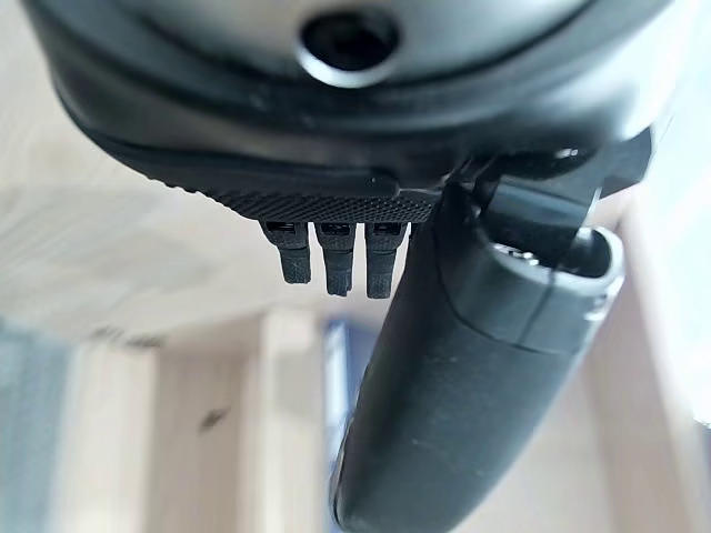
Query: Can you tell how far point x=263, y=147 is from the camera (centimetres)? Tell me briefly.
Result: Close to 5 cm.
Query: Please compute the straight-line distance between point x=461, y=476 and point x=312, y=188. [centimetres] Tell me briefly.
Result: About 7 cm, straight-line.
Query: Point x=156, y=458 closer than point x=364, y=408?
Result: No.
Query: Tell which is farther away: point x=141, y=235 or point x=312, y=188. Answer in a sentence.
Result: I think point x=141, y=235.
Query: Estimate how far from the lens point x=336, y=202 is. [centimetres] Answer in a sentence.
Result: The camera is 8 cm from point x=336, y=202.
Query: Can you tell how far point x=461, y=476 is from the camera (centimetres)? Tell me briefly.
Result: Estimated at 7 cm.
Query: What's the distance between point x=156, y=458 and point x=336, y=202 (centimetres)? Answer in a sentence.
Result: I get 64 cm.
